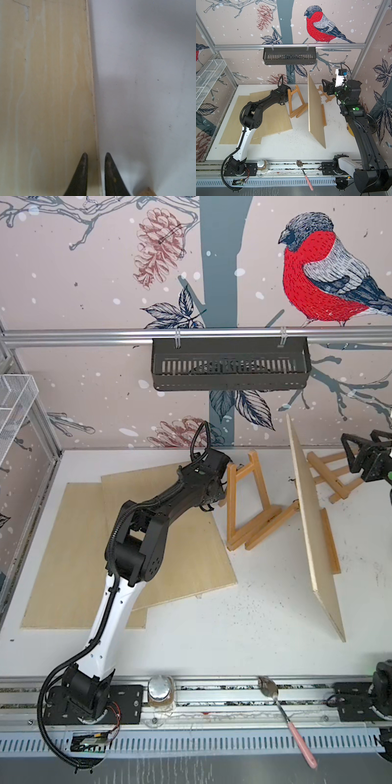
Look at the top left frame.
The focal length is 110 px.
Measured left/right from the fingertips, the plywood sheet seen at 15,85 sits 2.8 inches to the left.
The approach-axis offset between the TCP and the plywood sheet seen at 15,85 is 1.1 inches.
